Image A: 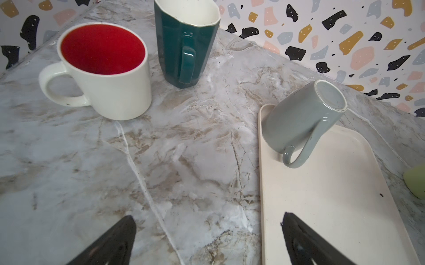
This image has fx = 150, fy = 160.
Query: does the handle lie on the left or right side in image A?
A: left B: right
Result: A
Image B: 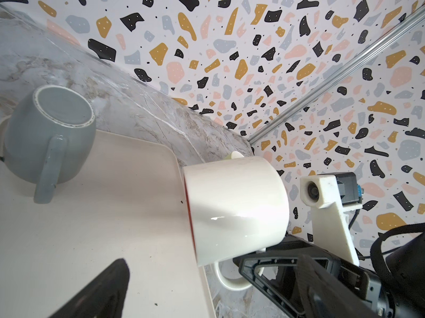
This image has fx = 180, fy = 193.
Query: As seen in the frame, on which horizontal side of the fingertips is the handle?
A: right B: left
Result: B
